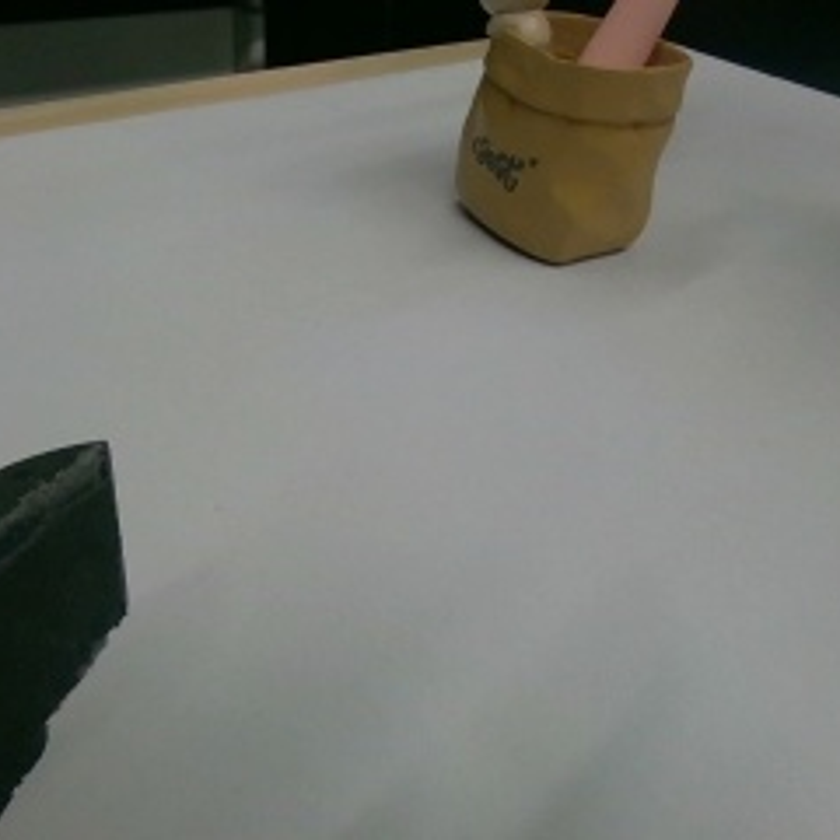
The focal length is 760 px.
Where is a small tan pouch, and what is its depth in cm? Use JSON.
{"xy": [568, 124], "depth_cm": 27.3}
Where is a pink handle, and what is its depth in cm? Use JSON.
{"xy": [621, 43], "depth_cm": 28.4}
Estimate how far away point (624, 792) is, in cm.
14.8
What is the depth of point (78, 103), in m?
0.44
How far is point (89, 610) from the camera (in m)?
0.08
